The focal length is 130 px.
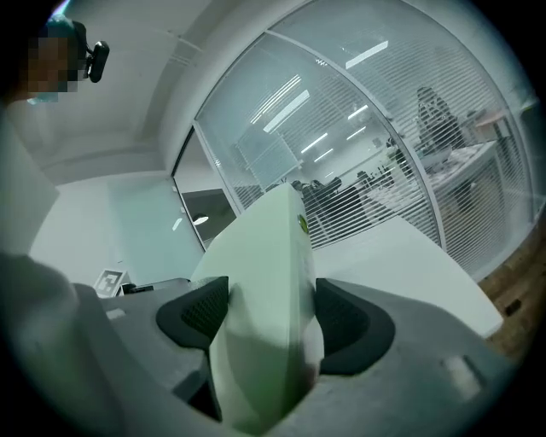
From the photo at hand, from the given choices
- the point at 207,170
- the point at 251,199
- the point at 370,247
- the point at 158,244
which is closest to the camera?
the point at 370,247

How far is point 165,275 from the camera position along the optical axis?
103.7 centimetres

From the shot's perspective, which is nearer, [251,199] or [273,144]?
[273,144]

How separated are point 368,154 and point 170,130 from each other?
215.3 cm

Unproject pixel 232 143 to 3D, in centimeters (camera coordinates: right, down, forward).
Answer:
(-29.1, -53.7, 85.5)

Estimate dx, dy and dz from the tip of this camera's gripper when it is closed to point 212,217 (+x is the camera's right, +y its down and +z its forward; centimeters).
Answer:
(-157.8, -4.0, 317.1)

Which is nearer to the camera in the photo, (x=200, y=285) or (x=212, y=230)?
(x=200, y=285)

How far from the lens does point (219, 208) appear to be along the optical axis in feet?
10.539

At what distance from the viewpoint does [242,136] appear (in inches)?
31.48

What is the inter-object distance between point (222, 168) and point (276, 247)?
1.043 m

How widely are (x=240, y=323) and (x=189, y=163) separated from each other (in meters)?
2.525

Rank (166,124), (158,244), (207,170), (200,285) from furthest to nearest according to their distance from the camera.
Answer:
(207,170) → (166,124) → (158,244) → (200,285)

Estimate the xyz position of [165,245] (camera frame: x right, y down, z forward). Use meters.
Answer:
(-1.161, 0.314, 1.163)

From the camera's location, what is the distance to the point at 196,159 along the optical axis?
2014 millimetres

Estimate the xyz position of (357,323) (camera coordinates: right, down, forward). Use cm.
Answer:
(3.7, 4.6, 4.0)

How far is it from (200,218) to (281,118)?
10.485ft

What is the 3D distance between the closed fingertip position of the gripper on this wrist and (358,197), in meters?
0.653

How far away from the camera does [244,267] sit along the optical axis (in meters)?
0.100

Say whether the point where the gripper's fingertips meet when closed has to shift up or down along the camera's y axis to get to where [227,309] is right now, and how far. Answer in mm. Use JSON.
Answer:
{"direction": "down", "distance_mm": 19}

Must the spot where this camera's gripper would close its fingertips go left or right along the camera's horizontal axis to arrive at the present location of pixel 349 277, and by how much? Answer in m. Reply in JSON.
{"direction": "right", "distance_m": 0.244}

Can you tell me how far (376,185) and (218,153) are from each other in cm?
109.2

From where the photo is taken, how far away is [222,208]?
3240 mm

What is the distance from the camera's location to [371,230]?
0.513 meters

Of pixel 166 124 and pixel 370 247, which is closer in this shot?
pixel 370 247

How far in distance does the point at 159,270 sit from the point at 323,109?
1.856 metres

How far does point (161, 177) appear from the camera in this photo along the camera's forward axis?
1.402 m

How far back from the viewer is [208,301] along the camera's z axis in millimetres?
62
